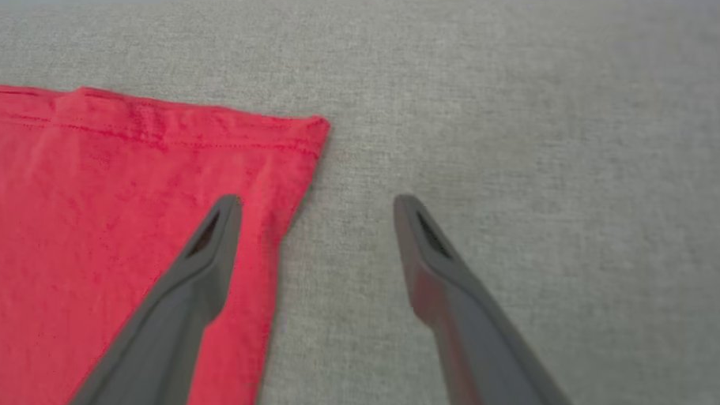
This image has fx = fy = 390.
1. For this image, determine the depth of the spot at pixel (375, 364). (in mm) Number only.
152
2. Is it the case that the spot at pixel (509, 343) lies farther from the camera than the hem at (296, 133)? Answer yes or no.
no
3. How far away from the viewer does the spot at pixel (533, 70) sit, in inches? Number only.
7.4
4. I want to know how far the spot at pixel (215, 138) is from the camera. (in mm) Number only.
176
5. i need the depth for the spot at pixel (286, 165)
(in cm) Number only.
16.9
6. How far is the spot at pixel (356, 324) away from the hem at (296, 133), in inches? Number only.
3.4
